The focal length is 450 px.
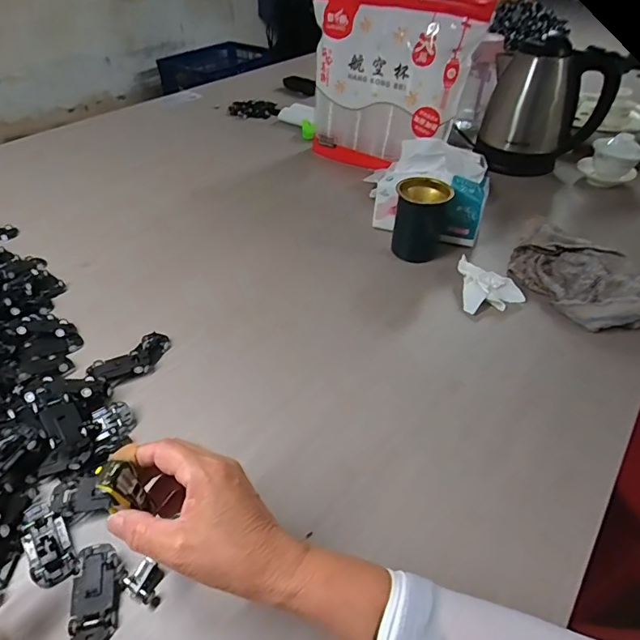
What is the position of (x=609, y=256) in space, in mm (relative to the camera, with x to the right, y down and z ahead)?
(372, -82, 584)

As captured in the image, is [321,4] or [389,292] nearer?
[389,292]

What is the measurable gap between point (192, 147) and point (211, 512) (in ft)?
3.007

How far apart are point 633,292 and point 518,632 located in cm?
44.8

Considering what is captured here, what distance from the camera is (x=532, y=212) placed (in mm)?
805

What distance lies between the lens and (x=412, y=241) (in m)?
0.683

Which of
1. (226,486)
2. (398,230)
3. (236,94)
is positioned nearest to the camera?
(226,486)

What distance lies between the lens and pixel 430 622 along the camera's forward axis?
10.83 inches

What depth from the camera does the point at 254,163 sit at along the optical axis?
955mm

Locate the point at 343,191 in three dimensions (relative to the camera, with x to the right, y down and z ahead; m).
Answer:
(0.042, -0.227, 0.804)

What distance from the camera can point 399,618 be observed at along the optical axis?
10.70 inches

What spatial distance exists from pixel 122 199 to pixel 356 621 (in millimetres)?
707

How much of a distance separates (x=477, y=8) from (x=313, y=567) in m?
0.798

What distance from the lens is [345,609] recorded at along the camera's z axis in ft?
0.913

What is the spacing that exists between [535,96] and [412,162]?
330 millimetres

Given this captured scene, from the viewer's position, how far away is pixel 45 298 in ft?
1.940

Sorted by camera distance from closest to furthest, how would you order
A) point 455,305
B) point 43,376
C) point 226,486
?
point 226,486 → point 43,376 → point 455,305

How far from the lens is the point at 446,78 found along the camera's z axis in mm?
747

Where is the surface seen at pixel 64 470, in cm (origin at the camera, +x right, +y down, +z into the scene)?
(-23.2, 13.6, 41.2)

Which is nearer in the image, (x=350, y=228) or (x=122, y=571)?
(x=122, y=571)

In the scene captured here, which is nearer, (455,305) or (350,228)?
(455,305)

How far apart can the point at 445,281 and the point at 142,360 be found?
1.317 ft

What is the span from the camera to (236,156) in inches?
38.78
